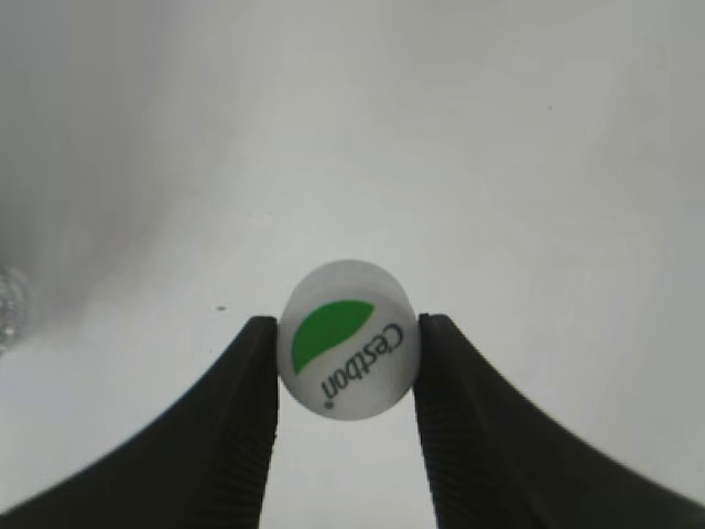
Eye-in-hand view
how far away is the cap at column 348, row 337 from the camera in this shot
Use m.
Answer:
Roughly 0.100 m.
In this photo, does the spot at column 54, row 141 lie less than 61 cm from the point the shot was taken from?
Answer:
Yes.
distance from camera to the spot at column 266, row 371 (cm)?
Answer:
Roughly 10.3 cm.
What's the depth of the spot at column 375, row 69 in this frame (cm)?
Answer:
Roughly 25.1 cm.
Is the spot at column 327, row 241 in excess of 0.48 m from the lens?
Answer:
No.
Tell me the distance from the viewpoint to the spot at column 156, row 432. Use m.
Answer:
Roughly 0.076 m.
